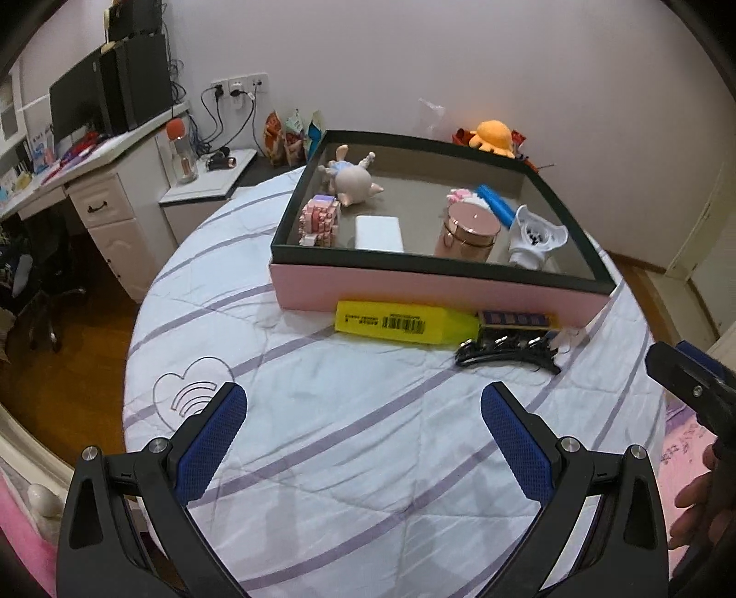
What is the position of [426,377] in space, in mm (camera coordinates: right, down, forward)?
(44, 50, 182)

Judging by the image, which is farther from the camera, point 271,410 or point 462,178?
point 462,178

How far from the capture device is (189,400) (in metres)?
0.154

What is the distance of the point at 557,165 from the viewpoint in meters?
1.051

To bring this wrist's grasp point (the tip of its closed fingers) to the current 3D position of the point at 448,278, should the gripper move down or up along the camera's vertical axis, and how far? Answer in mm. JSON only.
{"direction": "up", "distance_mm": 51}

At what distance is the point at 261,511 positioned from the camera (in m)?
0.119

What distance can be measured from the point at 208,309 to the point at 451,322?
0.184m

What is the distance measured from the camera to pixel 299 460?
142 mm

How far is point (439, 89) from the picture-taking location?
857mm

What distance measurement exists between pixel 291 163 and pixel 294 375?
1.059 m

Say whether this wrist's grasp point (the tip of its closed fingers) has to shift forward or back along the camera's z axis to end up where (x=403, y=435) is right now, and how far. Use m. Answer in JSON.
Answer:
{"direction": "forward", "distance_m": 0.025}

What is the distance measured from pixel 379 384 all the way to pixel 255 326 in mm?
97

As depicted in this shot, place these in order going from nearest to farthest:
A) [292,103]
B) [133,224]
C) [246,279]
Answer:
[246,279] → [133,224] → [292,103]

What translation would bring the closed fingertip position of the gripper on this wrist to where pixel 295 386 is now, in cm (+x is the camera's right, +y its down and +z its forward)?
(-4.2, 1.8, 4.0)

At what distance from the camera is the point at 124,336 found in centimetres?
93.5

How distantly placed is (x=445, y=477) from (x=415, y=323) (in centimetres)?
10.4

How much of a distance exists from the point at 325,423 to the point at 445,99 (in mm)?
1205

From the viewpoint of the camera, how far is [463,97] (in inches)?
34.36

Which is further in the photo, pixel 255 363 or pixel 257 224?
pixel 257 224

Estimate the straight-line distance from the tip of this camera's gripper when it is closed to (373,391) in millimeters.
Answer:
49

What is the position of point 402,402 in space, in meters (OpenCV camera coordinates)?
(0.026, 0.063, 0.170)

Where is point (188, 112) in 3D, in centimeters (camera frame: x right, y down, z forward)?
(-75.3, -83.2, 85.5)

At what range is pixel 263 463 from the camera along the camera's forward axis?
13.8 cm

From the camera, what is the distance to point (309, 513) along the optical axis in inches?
4.80

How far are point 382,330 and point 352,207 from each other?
158 millimetres

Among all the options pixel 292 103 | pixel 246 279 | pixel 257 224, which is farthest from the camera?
pixel 292 103

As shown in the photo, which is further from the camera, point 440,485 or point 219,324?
point 219,324
